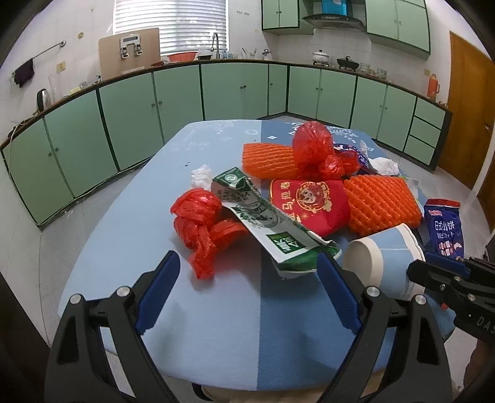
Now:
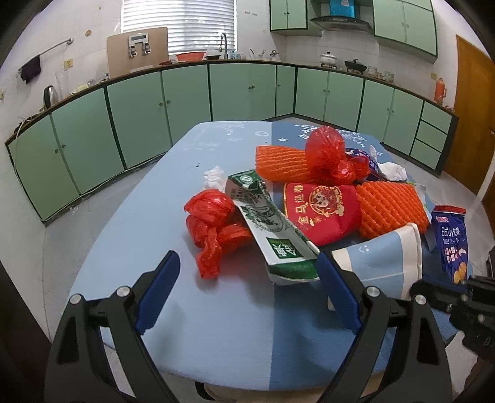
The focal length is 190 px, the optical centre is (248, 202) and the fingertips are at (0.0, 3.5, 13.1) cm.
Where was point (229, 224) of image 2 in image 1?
[219, 221]
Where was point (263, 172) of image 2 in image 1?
[250, 170]
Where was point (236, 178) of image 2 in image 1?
[220, 179]
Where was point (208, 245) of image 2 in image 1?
[201, 244]
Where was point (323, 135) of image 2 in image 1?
[309, 131]
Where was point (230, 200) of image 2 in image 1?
[217, 198]
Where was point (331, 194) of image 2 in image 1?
[318, 190]
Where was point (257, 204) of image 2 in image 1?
[246, 201]
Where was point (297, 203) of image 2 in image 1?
[284, 200]
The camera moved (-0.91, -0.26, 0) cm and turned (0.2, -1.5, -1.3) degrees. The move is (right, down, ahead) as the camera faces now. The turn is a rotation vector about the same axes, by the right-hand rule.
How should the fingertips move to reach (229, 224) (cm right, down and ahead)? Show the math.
Same point in image 1: (219, 221)
Lens distortion: small
Without the rotation = (219, 221) rotated by (-0.2, 1.5, 1.3) degrees = (224, 221)
Parallax in x = 224 - 229 = -5 px, too small to triangulate
Depth ≈ 17.2 cm
Right of the camera = (x - centre x) × depth / focal length = (229 - 248) × 17.2 / 190 = -1.7 cm
Down from the camera = (y - centre y) × depth / focal length = (224 - 202) × 17.2 / 190 = 2.0 cm
Offset = (right, down, depth) - fingertips = (-1.7, 2.0, 17.2) - (0.0, 3.5, 13.1) = (-1.7, -1.5, 4.1) cm
If I closed now, would that point be between the fingertips? no
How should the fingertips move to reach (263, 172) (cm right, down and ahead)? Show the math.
Same point in image 1: (250, 170)
Lens distortion: small
Without the rotation = (250, 170) rotated by (-0.2, 1.5, 1.3) degrees = (256, 171)
Parallax in x = 256 - 263 = -7 px, too small to triangulate
Depth ≈ 25.4 cm
Right of the camera = (x - centre x) × depth / focal length = (263 - 248) × 25.4 / 190 = 2.0 cm
Down from the camera = (y - centre y) × depth / focal length = (172 - 202) × 25.4 / 190 = -4.0 cm
Offset = (right, down, depth) - fingertips = (2.0, -4.0, 25.4) - (0.0, 3.5, 13.1) = (2.0, -7.5, 12.3) cm
If I closed now, would that point be between the fingertips? no
